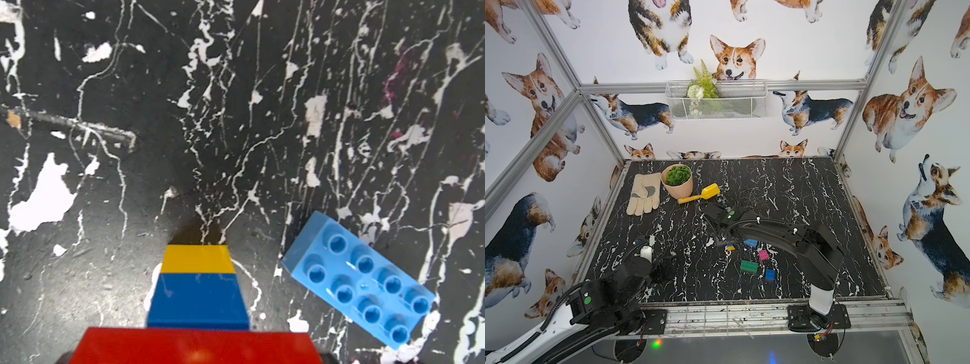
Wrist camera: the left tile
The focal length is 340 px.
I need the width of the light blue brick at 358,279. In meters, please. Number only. 0.031
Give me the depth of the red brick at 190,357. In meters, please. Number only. 0.085
